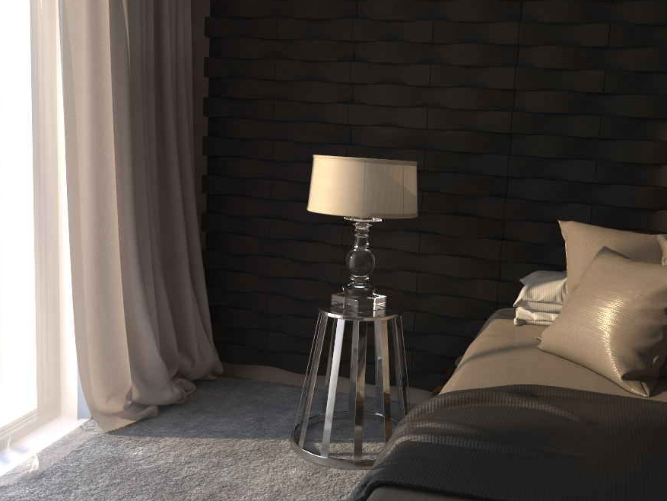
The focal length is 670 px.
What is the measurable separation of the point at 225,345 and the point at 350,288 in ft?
3.77

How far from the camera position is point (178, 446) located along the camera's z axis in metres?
2.90

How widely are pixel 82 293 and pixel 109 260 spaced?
0.56 feet

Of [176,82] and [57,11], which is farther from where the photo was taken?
[176,82]

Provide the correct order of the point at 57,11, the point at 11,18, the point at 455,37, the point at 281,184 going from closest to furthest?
the point at 11,18 → the point at 57,11 → the point at 455,37 → the point at 281,184

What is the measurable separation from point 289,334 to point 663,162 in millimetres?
2034

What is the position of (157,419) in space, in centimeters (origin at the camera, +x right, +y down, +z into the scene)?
(-79, 77, 319)

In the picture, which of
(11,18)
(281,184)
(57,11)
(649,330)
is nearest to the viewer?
(649,330)

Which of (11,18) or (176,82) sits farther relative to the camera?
(176,82)

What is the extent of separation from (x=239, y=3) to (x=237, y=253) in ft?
4.15

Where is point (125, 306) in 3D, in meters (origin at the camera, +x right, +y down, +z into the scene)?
(-0.91, 0.25, 3.13)

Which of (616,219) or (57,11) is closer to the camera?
(57,11)

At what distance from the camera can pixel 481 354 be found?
233 cm

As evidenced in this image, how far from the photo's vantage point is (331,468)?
8.87 feet

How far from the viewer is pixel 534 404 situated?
1672mm

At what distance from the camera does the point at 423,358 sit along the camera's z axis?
10.8ft

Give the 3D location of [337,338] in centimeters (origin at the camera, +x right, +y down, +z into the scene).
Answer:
(2, 36, 273)

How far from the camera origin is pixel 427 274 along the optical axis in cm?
324

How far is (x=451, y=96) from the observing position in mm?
3117

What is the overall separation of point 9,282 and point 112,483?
0.81m

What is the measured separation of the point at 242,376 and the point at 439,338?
118 centimetres

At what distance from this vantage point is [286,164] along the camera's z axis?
11.4 feet

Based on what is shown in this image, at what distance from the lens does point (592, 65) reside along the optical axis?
2.88 m
